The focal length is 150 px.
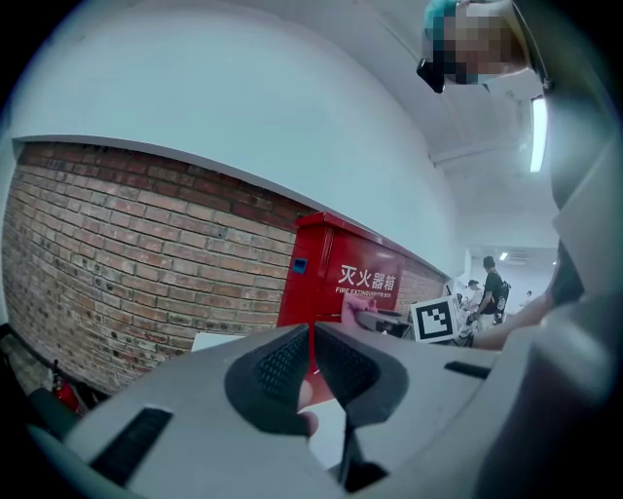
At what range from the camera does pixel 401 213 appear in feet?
3.339

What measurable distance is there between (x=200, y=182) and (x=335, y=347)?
2.402 feet

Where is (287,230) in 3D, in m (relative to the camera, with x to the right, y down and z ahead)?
(-0.115, -0.101, 0.715)

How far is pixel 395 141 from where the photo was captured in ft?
3.304

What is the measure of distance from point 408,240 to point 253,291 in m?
1.188

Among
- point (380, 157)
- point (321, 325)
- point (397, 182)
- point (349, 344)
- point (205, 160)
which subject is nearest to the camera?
point (349, 344)

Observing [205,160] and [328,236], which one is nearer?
[328,236]

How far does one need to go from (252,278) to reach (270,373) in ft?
2.064

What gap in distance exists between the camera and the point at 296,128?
0.563 m

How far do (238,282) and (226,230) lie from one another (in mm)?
231

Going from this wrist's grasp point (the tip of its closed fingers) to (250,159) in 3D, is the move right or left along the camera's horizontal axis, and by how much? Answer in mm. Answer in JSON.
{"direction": "left", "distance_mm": 236}

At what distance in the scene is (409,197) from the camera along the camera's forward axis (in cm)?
109.4

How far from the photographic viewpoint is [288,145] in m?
0.554

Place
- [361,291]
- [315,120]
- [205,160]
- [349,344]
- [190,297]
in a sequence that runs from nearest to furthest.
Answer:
[349,344] < [361,291] < [205,160] < [190,297] < [315,120]

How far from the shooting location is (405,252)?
0.435 metres

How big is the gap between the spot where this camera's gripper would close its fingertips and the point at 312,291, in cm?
20.4

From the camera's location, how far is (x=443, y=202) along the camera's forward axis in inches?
68.08

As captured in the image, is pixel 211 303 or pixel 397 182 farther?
pixel 397 182

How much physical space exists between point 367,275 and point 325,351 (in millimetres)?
308

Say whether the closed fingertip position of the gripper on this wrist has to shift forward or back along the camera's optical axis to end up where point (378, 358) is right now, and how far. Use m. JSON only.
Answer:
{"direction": "back", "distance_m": 0.052}

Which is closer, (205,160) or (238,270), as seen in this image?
(205,160)

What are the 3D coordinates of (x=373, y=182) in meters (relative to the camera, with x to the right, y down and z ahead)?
(0.389, -0.426, 0.833)

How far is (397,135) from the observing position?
1.033m

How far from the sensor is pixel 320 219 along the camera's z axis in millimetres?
309

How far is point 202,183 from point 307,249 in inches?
21.52

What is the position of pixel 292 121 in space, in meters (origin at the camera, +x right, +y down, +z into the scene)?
(-0.086, -0.602, 0.552)

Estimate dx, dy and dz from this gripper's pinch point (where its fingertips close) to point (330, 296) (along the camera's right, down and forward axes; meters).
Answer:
(0.036, 0.050, 0.212)
